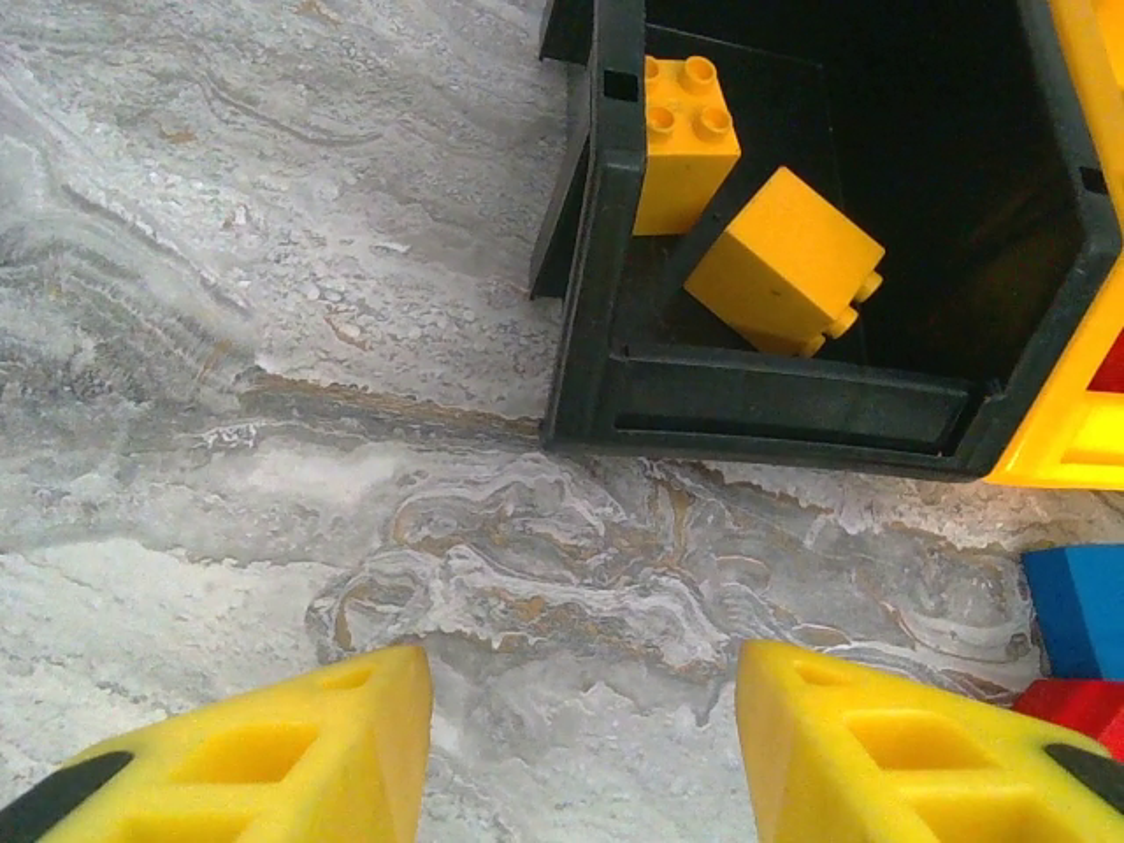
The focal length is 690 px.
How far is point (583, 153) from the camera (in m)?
0.138
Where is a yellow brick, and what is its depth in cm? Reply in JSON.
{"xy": [692, 141], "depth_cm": 18.1}
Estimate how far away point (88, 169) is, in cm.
18.2
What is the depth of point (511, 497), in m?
0.181
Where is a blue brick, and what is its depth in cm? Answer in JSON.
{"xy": [1075, 580], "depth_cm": 19.7}
